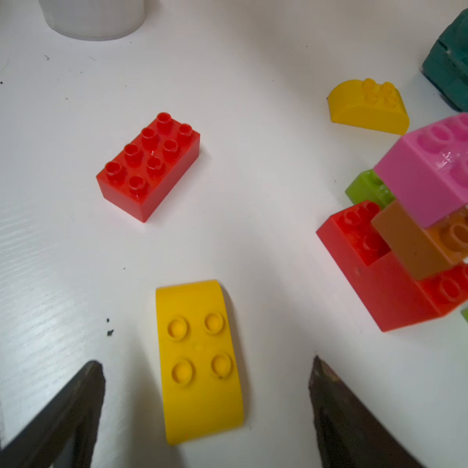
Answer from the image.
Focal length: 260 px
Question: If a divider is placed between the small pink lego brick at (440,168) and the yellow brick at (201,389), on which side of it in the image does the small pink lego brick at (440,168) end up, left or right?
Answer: Right

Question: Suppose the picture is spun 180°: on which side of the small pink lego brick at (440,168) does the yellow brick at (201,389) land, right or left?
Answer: Right

